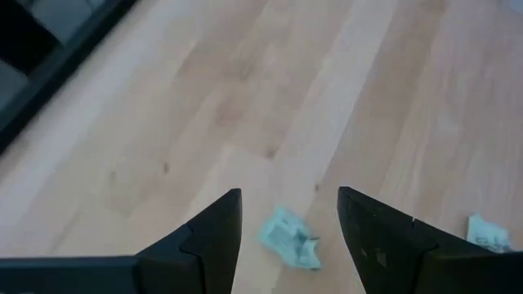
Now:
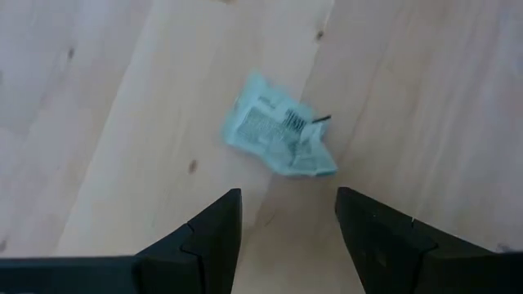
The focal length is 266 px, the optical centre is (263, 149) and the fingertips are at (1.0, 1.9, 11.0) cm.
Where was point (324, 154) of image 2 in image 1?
[315, 258]
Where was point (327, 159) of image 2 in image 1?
[316, 261]
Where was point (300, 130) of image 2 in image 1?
[303, 241]
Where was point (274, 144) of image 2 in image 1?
[288, 248]
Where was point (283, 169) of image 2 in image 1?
[292, 263]
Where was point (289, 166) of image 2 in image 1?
[295, 261]
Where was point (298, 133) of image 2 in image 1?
[302, 243]
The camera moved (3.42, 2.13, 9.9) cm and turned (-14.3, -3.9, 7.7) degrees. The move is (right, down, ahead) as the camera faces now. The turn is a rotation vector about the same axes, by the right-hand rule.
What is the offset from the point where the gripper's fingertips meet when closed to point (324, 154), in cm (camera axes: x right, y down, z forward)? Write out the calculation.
In image 1: (315, 258)
Lens distortion: small, but the parallax is too slight for a reliable depth
Depth ≈ 10.0 cm
Right of the camera = (x − centre x) × depth ÷ focal length = (324 − 263) × 10.0 ÷ 266 = 2.3 cm
Down from the camera = (y − centre y) × depth ÷ focal length = (154 − 149) × 10.0 ÷ 266 = 0.2 cm
Offset = (right, down, depth) − fingertips = (2.3, 0.2, 10.0) − (1.0, 1.9, 11.0) = (1.3, -1.7, -1.0) cm
Between the fingers? no
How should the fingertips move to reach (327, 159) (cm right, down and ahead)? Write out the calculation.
In image 1: (316, 261)
Lens distortion: small
Without the rotation = (316, 261) rotated by (14.3, 3.9, -7.7) degrees = (341, 182)
Parallax in y = 182 − 159 = 23 px
Pixels from centre = 182 − 149 = 33 px
Depth = (focal length × move down − pixels from centre × move ahead) ÷ parallax = (266 × 2.13 − 33 × 9.9) ÷ 23 = (566.58 − 326.7) ÷ 23 = 239.88 ÷ 23 = 10.4 cm
Right of the camera = (x − centre x) × depth ÷ focal length = (327 − 263) × 10.4 ÷ 266 = 2.5 cm
Down from the camera = (y − centre y) × depth ÷ focal length = (159 − 149) × 10.4 ÷ 266 = 0.4 cm
Offset = (right, down, depth) − fingertips = (2.5, 0.4, 10.4) − (1.0, 1.9, 11.0) = (1.5, -1.5, -0.6) cm
Between the fingers? maybe
